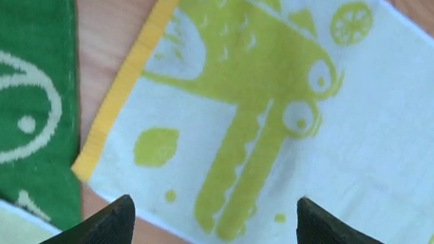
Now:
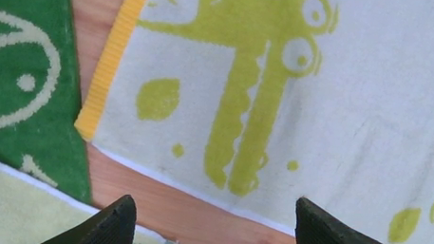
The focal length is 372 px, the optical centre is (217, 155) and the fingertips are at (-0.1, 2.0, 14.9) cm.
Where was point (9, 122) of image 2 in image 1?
[8, 159]
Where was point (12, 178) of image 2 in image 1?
[7, 212]
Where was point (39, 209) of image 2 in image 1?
[31, 241]
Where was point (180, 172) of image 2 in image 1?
[171, 215]
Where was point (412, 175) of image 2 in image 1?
[395, 233]
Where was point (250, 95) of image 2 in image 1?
[247, 150]
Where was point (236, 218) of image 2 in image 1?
out of view
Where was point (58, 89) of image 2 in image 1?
[57, 133]
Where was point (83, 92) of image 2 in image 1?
[82, 135]
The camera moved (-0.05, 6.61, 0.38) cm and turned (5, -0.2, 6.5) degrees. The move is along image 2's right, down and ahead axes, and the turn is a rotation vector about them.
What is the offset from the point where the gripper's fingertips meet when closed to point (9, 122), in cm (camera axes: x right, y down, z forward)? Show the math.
Same point in image 1: (8, 159)
Lens distortion: small
Corrected for the turn = (8, 159) rotated by (-5, 0.2, -6.5) degrees = (12, 215)
Disparity in y = 215 - 122 = 93 px
Pixels from centre = 215 - 155 = 60 px
Depth = (focal length · move down - pixels from centre · move ahead) / disparity = (372 · 6.61 - 60 · 0.38) / 93 = (2458.92 - 22.8) / 93 = 2436.12 / 93 = 26.2 cm
Right of the camera ≈ -14.8 cm
Down from the camera ≈ -2.3 cm
Offset = (right, down, depth) - fingertips = (-14.8, -2.3, 26.2) - (-0.1, 2.0, 14.9) = (-14.7, -4.3, 11.3) cm
Between the fingers? no
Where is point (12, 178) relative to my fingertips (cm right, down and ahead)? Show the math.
Same point in image 1: (7, 212)
Lens distortion: small
Corrected for the turn = (7, 212) rotated by (-5, 0.2, -6.5) degrees = (14, 270)
Disparity in y = 270 - 178 = 92 px
Pixels from centre = 270 - 155 = 115 px
Depth = (focal length · move down - pixels from centre · move ahead) / disparity = (372 · 6.61 - 115 · 0.38) / 92 = (2458.92 - 43.7) / 92 = 2415.22 / 92 = 26.3 cm
Right of the camera = (x - centre x) · depth / focal length = (12 - 217) · 26.3 / 372 = -14.5 cm
Down from the camera = (y - centre y) · depth / focal length = (178 - 155) · 26.3 / 372 = 1.6 cm
Offset = (right, down, depth) - fingertips = (-14.5, 1.6, 26.3) - (-0.1, 2.0, 14.9) = (-14.4, -0.4, 11.4) cm
Between the fingers? no
